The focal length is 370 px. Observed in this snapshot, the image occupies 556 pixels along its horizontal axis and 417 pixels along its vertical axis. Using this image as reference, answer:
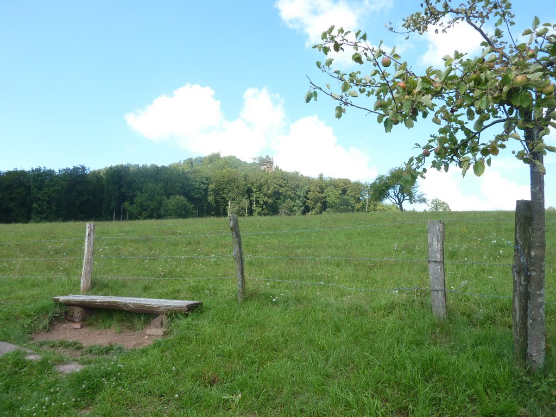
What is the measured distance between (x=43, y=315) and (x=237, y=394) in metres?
4.93

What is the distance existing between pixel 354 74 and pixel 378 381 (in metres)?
3.11

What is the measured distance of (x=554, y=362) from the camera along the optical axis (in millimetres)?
3779

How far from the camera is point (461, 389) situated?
3652 mm

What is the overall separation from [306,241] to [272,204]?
6433 cm

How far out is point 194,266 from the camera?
10391mm

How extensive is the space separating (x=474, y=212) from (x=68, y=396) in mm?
24389

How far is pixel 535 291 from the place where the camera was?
362cm

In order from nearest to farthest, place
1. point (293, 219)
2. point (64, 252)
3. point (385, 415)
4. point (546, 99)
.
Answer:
point (546, 99)
point (385, 415)
point (64, 252)
point (293, 219)

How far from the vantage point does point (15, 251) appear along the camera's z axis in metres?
14.4

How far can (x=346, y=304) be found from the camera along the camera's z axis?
5898 millimetres

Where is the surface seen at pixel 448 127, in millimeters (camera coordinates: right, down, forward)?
(1416, -675, 3072)

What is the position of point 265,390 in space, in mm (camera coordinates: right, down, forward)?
(-138, 1963, 3990)

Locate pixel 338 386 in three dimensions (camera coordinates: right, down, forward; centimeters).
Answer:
(64, 187, 387)

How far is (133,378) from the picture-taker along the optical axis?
447cm

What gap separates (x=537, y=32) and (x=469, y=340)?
3356 millimetres

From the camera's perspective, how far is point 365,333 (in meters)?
4.93

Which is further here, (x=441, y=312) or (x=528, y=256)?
(x=441, y=312)

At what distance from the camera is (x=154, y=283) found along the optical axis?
8820 millimetres

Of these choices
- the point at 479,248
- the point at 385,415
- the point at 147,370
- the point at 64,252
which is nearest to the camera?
the point at 385,415

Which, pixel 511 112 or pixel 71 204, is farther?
pixel 71 204

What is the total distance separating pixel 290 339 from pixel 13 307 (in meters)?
5.75

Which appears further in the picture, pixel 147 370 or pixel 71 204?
pixel 71 204
